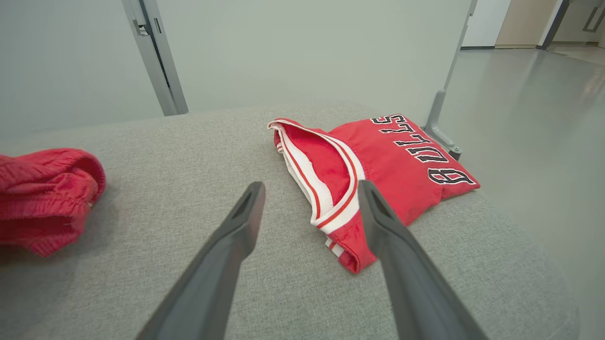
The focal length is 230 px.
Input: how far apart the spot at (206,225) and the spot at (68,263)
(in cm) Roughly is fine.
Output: 11
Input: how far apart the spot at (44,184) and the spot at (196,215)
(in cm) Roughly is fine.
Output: 12
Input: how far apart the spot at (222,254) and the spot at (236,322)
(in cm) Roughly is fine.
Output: 12
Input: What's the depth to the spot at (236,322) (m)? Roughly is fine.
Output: 0.16
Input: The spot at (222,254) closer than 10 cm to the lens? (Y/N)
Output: Y.
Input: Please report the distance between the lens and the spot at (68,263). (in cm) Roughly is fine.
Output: 18
